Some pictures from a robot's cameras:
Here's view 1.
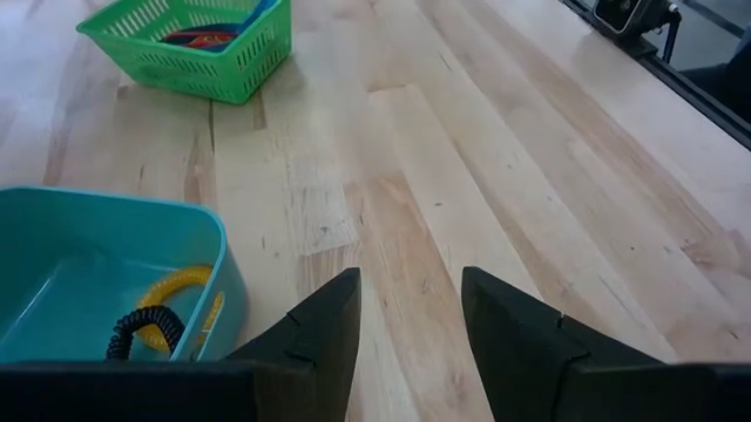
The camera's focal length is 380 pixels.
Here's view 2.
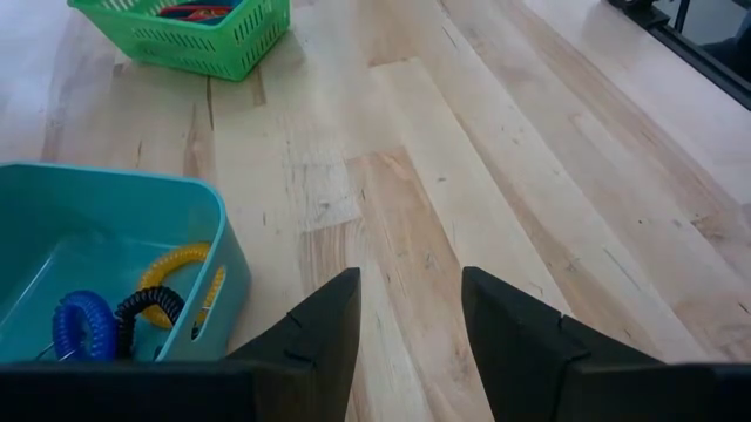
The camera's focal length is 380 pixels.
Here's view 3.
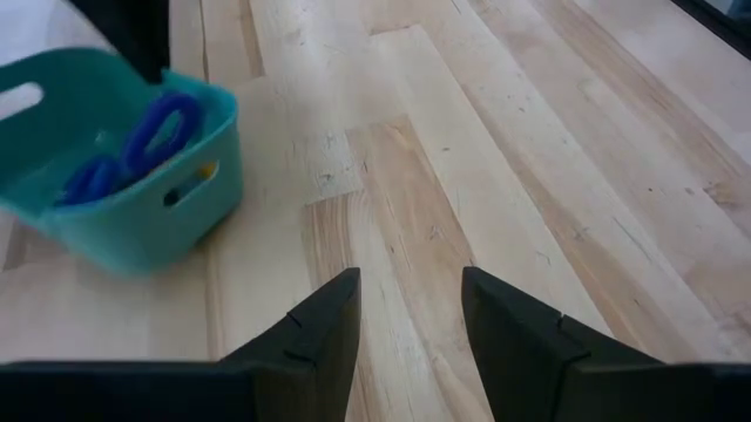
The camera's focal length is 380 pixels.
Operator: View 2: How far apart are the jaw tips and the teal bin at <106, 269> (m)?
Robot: 0.206 metres
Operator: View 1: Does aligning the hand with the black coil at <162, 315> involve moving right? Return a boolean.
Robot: false
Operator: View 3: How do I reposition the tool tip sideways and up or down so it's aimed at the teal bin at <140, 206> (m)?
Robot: left 0.111 metres; up 0.005 metres
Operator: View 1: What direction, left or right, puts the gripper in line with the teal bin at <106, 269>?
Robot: left
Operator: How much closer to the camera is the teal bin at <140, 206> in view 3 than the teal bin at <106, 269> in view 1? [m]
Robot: 0.074 metres
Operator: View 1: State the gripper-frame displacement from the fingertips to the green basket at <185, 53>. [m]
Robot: left 0.156 metres; up 0.073 metres; forward 0.211 metres
